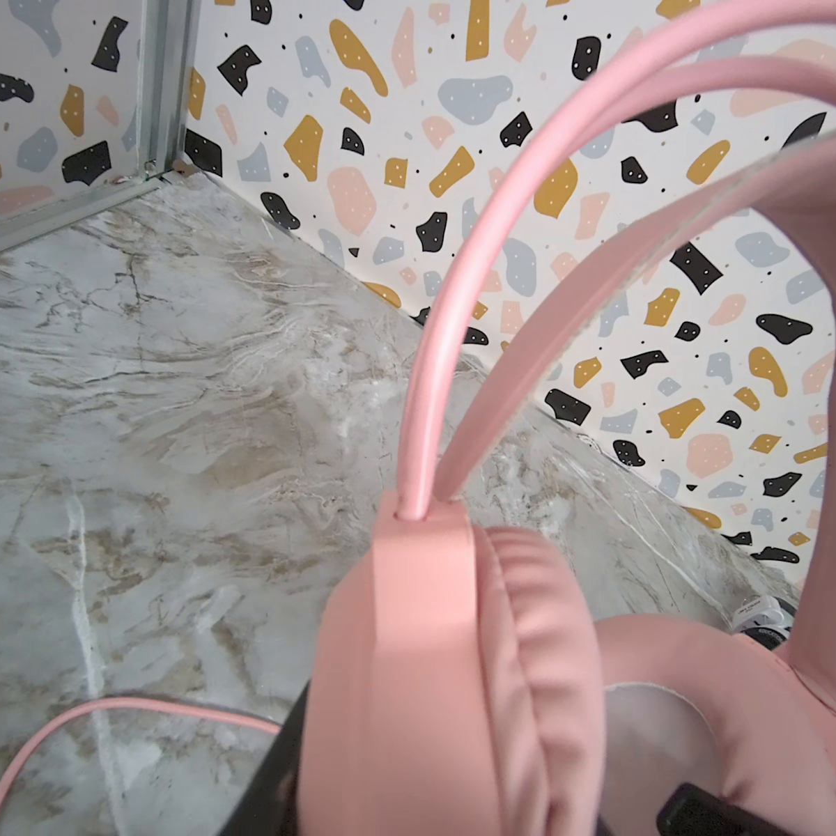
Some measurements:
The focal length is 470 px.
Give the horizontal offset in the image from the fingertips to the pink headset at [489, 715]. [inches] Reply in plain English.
About 0.4 inches right, I think.
